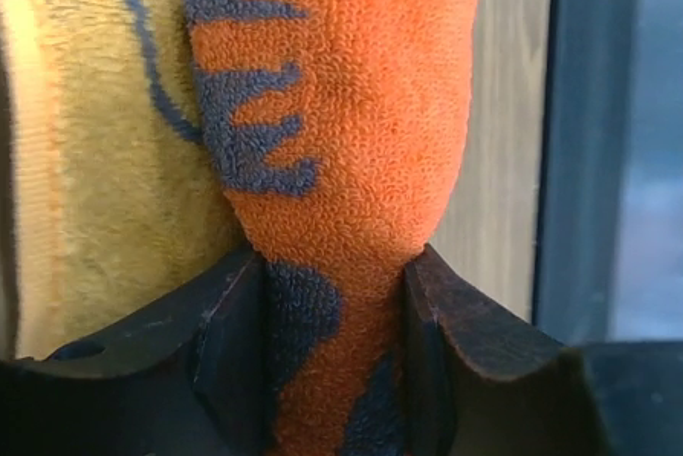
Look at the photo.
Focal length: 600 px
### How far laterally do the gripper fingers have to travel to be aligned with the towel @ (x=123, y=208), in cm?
Left 3.8 cm

